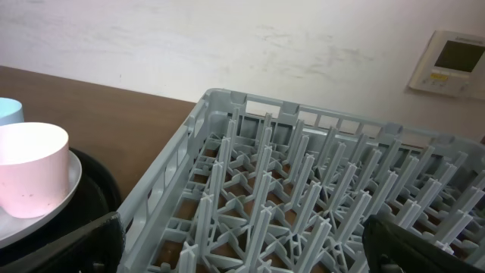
Is the pink cup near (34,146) sitting left or right of the fingertips?
Left for the pink cup.
